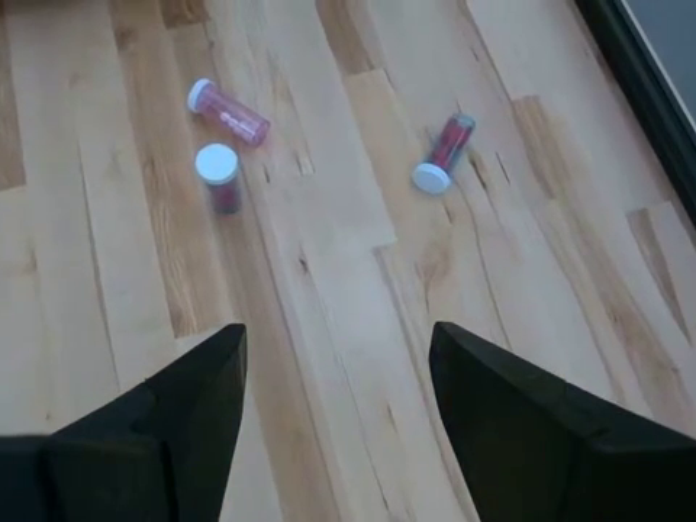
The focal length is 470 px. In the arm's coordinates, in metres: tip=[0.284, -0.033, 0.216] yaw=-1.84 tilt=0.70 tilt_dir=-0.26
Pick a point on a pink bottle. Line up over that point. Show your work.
Pink bottle: at (210, 103)
Going straight down, the gripper lands at: (315, 400)
Gap right in the picture ≈ -0.079 m
Gap up in the picture ≈ 0.220 m
Picture right, in the arm's axes = (cos(yaw), sin(yaw)) = (cos(-1.84), sin(-1.84)) = (-0.266, -0.964)
Picture up, in the arm's axes = (-sin(yaw), cos(yaw)) = (0.964, -0.266)
Move = gap right × picture right + gap up × picture up = -0.079 × (-0.266, -0.964) + 0.220 × (0.964, -0.266) = (0.233, 0.018) m
Target = tip + move = (0.284, -0.033) + (0.233, 0.018) = (0.517, -0.015) m
Length of the move = √(0.233² + 0.018²) = 0.234 m
Lined up to begin with (within 0.02 m)? 0.234 ≥ 0.02, so no
